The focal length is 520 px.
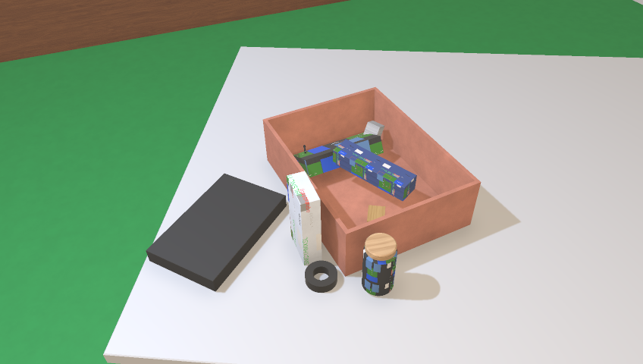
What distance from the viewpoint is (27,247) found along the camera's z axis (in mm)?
2155

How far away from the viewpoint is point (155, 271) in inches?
39.77

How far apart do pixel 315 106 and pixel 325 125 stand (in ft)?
0.227

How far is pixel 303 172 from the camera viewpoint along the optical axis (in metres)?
0.968

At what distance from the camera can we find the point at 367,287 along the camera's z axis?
0.948 meters

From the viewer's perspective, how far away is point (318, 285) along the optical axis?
0.955 metres

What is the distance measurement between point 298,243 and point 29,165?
2095 mm

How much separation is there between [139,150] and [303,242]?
1.910 meters

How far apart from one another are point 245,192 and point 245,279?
0.212m

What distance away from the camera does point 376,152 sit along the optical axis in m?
1.205

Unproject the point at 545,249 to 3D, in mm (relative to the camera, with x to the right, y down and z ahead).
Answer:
(449, 135, 1036)

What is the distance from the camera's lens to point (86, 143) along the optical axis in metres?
2.687

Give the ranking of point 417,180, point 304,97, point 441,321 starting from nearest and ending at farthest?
point 441,321 < point 417,180 < point 304,97

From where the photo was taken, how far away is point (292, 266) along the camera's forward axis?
3.327ft

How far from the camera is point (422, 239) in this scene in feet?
3.409

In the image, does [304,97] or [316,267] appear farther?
[304,97]

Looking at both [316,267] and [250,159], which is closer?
[316,267]

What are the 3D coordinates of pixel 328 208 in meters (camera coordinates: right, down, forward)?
(0.013, 0.050, 0.962)

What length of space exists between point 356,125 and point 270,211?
0.369m

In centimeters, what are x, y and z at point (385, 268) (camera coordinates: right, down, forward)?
(11.2, 15.1, 90.0)

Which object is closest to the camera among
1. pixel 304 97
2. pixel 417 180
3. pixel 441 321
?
pixel 441 321

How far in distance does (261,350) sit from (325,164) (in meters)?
0.446

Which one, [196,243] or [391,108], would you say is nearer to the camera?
[196,243]
